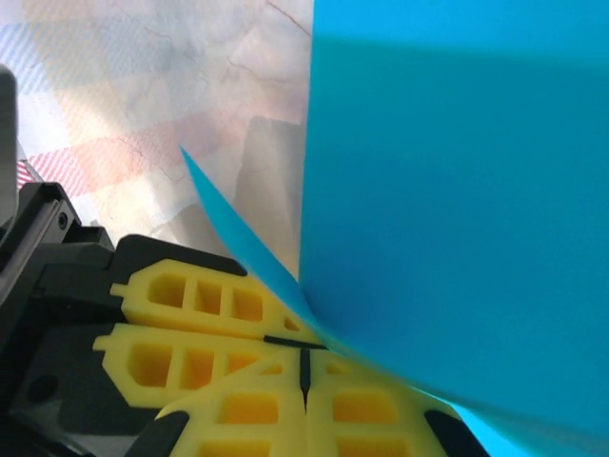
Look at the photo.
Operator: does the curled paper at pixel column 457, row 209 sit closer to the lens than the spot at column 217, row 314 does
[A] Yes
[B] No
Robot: A
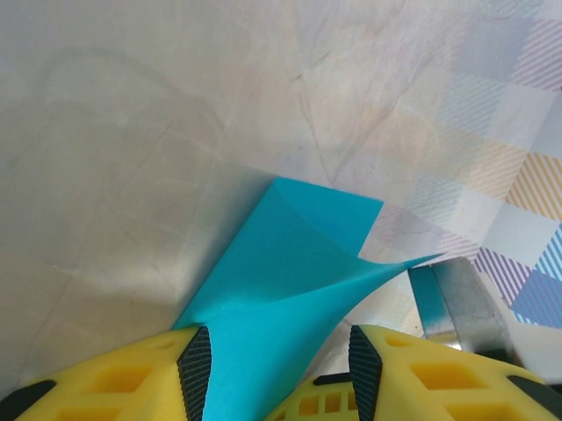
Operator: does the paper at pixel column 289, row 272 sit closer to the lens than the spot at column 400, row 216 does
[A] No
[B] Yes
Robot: B
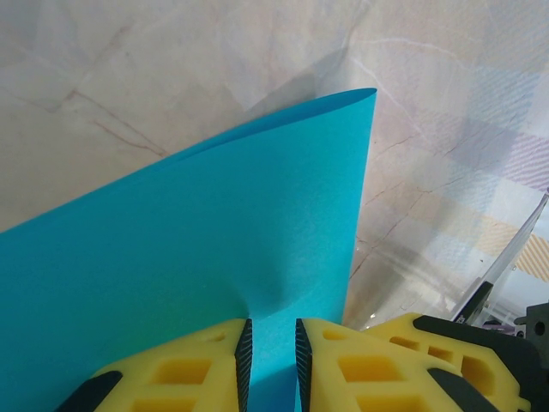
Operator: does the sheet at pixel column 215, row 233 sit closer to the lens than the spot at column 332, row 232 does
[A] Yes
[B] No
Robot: A
